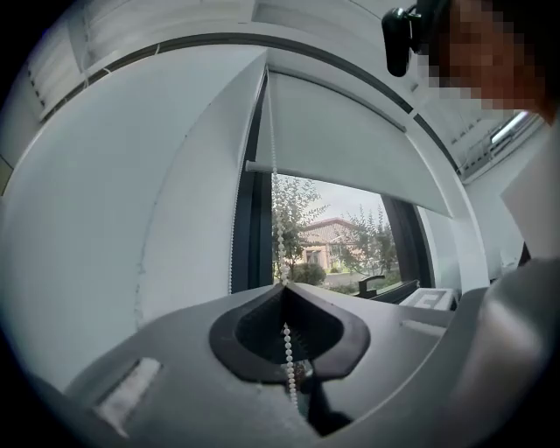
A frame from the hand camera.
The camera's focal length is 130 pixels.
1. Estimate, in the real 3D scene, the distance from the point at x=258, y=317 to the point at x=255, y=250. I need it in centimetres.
roughly 22.6 centimetres
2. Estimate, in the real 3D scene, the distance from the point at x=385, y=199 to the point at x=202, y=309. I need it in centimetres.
roughly 81.4 centimetres
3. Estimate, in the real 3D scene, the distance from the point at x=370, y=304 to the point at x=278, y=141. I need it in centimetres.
roughly 37.8 centimetres
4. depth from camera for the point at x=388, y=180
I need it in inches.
roughly 15.3 inches
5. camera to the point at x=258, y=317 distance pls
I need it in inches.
roughly 2.7 inches
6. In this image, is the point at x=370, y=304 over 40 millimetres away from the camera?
yes
